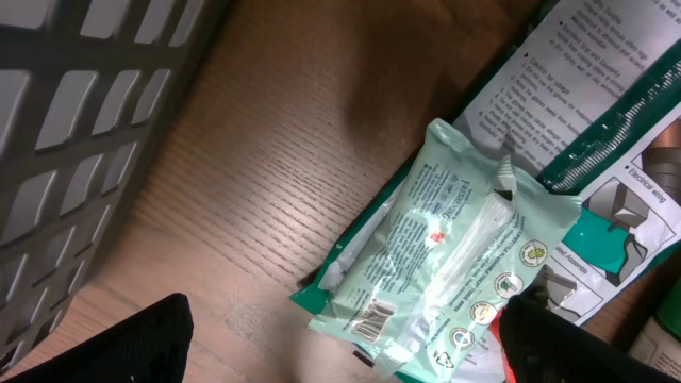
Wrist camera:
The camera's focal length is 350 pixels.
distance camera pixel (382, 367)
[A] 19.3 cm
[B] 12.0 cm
A
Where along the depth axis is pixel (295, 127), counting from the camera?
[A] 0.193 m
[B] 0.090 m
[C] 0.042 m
A
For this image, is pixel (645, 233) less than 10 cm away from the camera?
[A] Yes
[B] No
B
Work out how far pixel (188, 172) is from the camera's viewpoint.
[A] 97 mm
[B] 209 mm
B
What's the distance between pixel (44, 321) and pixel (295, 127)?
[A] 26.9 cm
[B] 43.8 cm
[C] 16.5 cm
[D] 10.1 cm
C
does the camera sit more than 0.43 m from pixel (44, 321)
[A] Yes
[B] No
B
